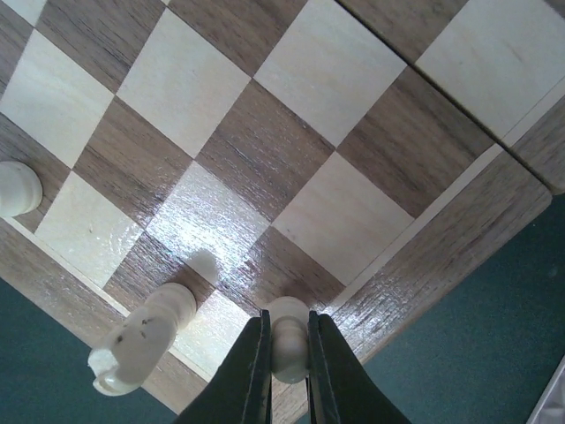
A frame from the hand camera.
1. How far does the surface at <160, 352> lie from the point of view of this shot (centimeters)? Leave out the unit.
9.6
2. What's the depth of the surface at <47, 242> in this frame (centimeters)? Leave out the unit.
12.0
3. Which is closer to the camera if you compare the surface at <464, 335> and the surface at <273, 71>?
surface at <273, 71>
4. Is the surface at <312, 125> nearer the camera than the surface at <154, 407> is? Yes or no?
Yes
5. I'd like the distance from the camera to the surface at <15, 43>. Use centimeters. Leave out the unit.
10.4
